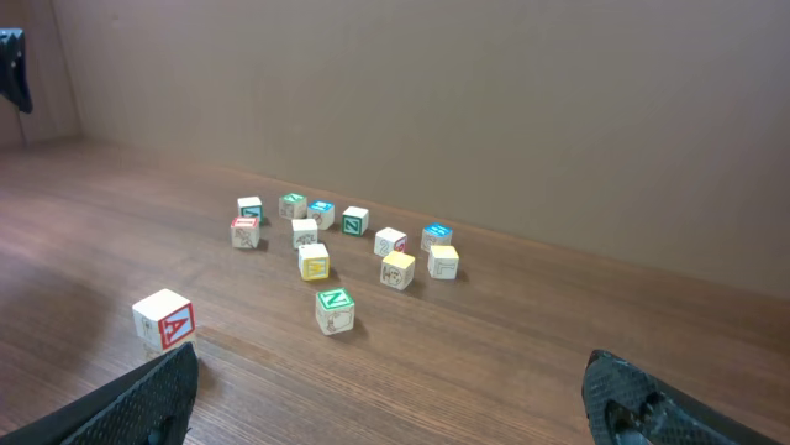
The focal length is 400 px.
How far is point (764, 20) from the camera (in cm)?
43.0
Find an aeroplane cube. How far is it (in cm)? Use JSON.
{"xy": [333, 300], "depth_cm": 37.9}
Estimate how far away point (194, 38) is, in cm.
71.5
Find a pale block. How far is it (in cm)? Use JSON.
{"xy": [390, 239], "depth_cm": 51.0}
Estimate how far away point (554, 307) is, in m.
0.45
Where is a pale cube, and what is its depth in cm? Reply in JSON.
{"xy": [314, 255], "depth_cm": 45.2}
